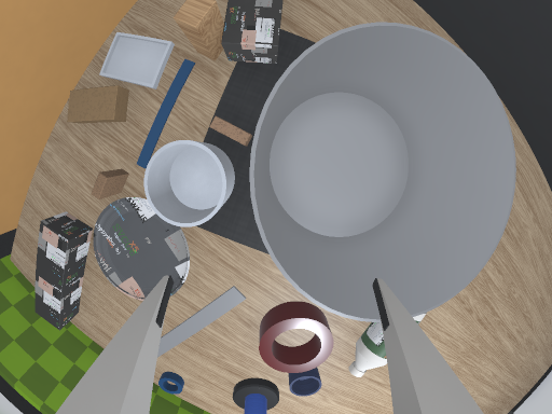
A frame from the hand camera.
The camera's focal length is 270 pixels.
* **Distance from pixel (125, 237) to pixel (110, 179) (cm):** 10.8
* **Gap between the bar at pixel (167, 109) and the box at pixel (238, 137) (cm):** 7.1
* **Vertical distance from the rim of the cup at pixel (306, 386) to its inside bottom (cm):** 3.9
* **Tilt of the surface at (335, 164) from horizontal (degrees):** 0
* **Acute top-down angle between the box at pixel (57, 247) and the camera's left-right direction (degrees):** 64
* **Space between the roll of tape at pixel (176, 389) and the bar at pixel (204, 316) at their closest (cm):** 3.6
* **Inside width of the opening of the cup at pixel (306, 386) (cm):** 4.9
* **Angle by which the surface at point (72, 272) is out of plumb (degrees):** 0
